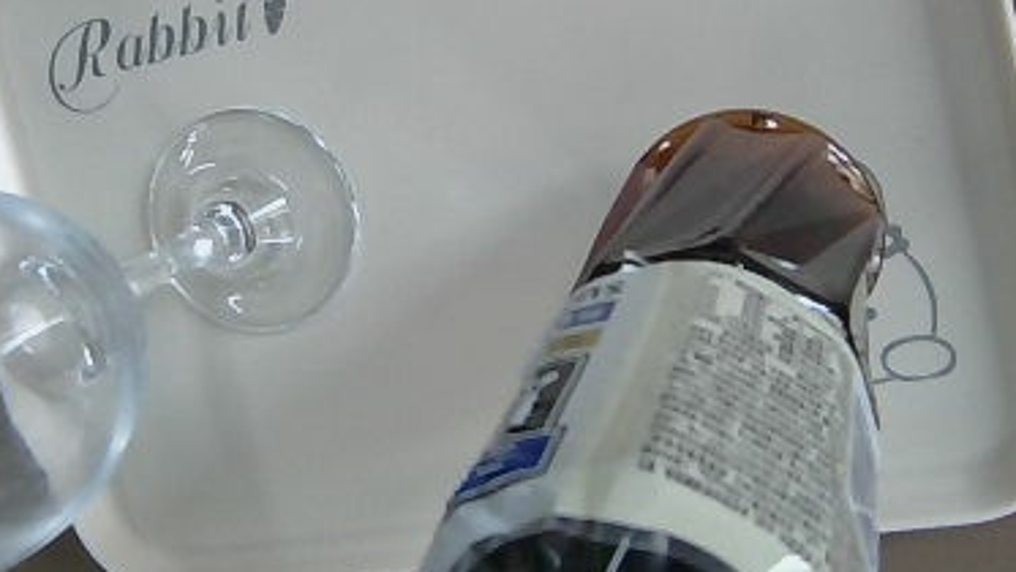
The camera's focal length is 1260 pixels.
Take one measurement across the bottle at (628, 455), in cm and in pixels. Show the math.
Real span ~ 5.6 cm
Endpoints: (483, 453), (875, 461)
Span in the image = sqrt((875 - 483)**2 + (461 - 453)**2) = 392 px
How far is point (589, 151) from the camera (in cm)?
35.3
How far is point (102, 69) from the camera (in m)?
0.393
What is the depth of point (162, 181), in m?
0.393
